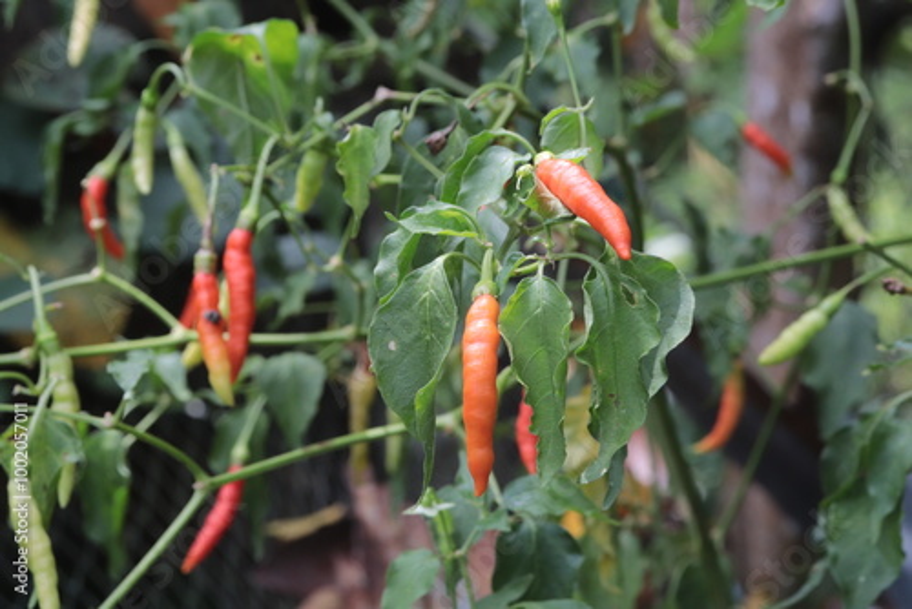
[request] How far does the ripening chili pepper at pixel <480, 387> lie from the point of view of this shot? Measure in cm. Format: JSON
[reply] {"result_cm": 40.5}
[request] Find the distance between the green leaf at pixel <414, 349> and the camera. Measure in cm. Format: JSON
[reply] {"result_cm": 41.1}
[request] Please determine how far apart the green leaf at pixel <414, 349> and the ripening chili pepper at pixel <480, 387> are. Measure in cm. Format: JSON
[reply] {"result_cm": 1.9}
[request] The spot at pixel <883, 507> or the spot at pixel <635, 389>, farther from camera? Format: JSON
[reply] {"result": "spot at pixel <883, 507>"}
[request] From this vantage point, how far off is the spot at pixel <13, 453>? Measure in cm. Format: JSON
[reply] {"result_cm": 49.2}
[request] I need the actual distance from the spot at pixel <883, 507> to the spot at pixel <13, 453>, not the on-screen one. Measure in cm. Format: JSON
[reply] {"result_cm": 26.3}
[request] Depth of the spot at pixel <66, 425> from the viewer? Measure in cm. Format: JSON
[reply] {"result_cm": 48.5}
[request] In three-dimensional space, how far apart are the spot at pixel <66, 425> and the spot at pixel <635, 389>? Measure in cm. Format: JSON
[reply] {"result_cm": 17.1}
